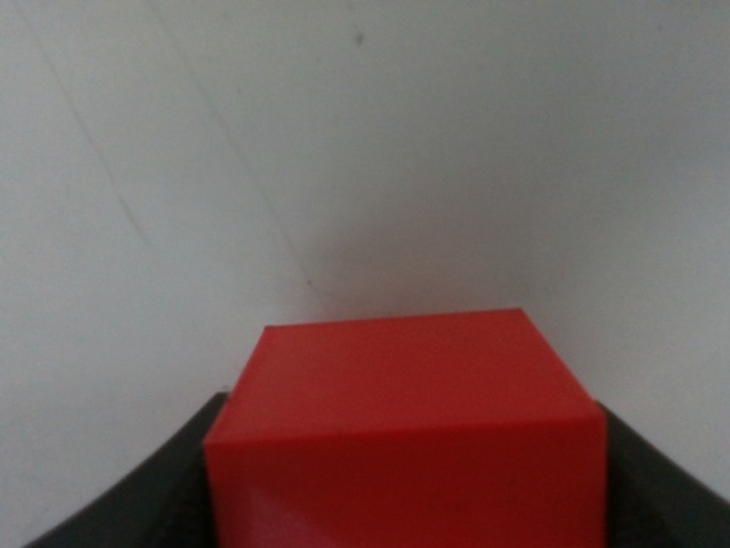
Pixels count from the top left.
Q1. Guess how far the spot at pixel 717,276 is from the lens.
A1. Estimated at 14.2 centimeters.

Q2. Tell me the distance between the spot at pixel 717,276 and the spot at pixel 546,445.
A2. I'd say 7.7 centimeters.

Q3. Report the point-to-point distance between the spot at pixel 300,318 and the spot at pixel 256,69.
A3. Looks like 5.0 centimeters.

